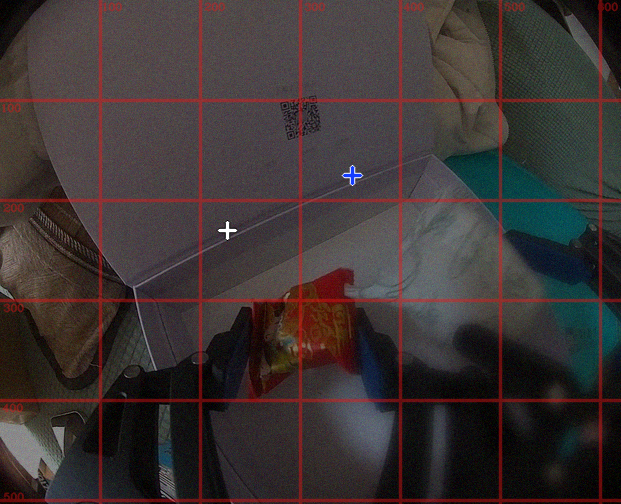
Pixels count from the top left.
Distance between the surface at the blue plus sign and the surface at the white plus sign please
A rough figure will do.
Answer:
8 cm.
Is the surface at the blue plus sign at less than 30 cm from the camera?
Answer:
Yes.
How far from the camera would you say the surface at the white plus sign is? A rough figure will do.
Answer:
11 cm.
